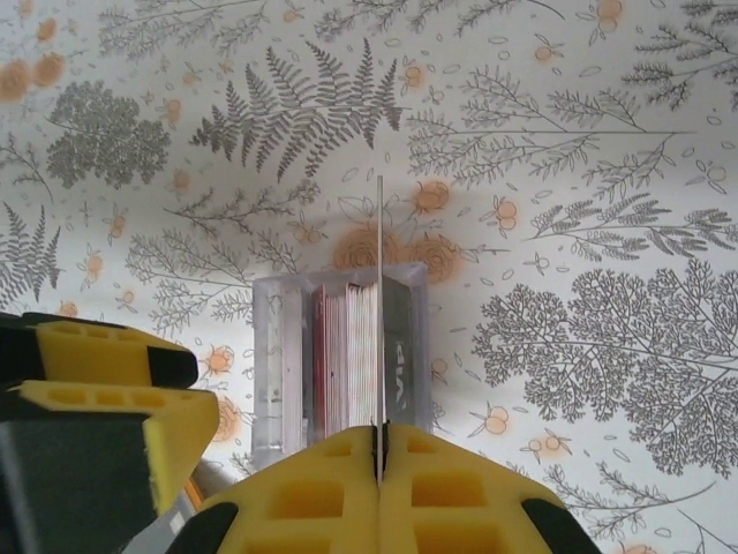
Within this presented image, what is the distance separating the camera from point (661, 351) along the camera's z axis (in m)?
0.23

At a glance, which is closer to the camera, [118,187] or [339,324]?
[339,324]

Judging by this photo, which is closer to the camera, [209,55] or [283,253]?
[283,253]

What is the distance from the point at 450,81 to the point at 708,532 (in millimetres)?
279

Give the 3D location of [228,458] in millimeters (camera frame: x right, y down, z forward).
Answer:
(-93, 118, 289)

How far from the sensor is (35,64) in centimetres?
38.5

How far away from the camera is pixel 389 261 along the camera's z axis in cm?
27.7

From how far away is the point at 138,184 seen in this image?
337 mm

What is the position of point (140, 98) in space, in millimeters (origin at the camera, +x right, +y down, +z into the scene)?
(-181, -139, 348)

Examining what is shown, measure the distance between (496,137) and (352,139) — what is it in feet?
0.30

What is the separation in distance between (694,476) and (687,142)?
172mm

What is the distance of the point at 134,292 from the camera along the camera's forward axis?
0.33 m

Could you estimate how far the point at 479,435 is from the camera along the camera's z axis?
0.820ft

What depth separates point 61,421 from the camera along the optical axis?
12.2 centimetres

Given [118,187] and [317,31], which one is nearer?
[317,31]

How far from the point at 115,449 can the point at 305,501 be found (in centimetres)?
8.9

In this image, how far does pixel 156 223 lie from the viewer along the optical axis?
0.33 m
